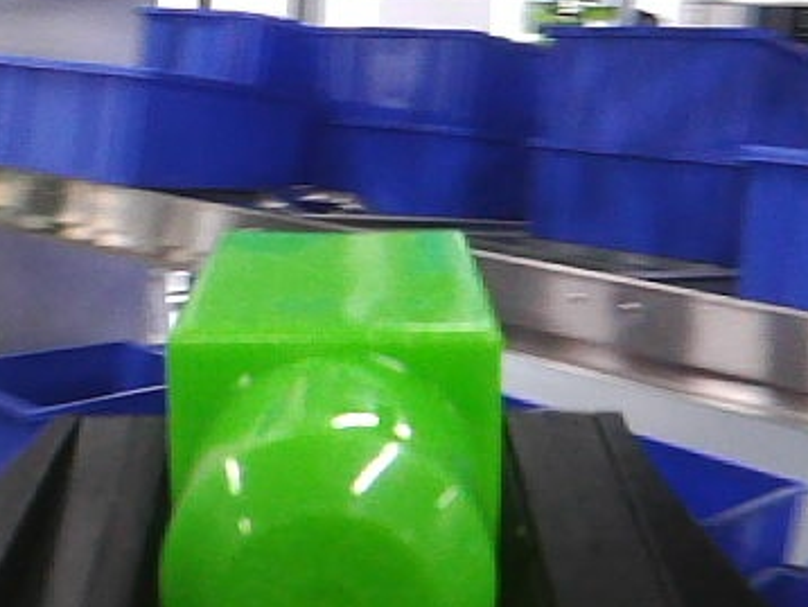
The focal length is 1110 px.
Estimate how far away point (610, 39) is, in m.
1.654
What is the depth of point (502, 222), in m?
1.848
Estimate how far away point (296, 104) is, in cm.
190.0
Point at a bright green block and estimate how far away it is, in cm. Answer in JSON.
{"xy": [332, 468], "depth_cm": 8.9}
